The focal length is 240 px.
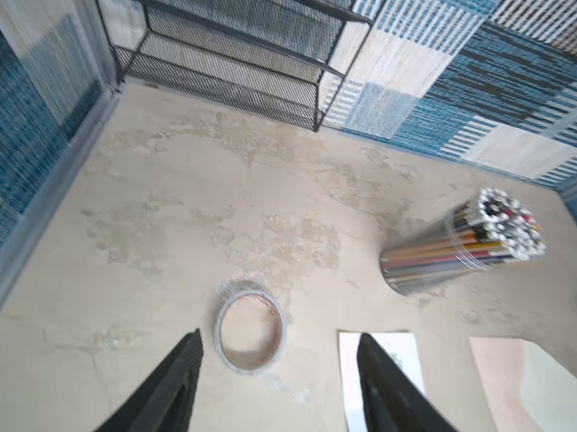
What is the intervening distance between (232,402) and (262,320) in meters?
0.09

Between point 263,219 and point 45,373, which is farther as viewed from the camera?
point 263,219

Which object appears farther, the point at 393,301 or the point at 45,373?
the point at 393,301

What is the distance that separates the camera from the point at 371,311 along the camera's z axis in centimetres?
38.8

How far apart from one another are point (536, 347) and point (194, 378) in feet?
1.98

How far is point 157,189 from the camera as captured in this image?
0.37 metres

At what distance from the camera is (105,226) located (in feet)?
1.08

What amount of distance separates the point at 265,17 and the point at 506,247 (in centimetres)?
45.4

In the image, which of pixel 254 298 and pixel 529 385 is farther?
pixel 529 385

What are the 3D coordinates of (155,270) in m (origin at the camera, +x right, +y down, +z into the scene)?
(-0.181, 0.069, 0.323)

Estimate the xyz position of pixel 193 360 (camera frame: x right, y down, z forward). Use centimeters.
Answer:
(-3.7, 5.2, 9.4)

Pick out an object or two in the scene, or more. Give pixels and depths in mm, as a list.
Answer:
- letter (400,351): 373 mm
- envelope (496,373): 404 mm

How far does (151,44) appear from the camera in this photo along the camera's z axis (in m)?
0.41

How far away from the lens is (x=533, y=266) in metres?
0.54

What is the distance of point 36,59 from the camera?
319 millimetres

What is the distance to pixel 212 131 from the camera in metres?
0.46

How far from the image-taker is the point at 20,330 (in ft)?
0.84

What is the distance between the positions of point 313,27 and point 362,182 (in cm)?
27.9
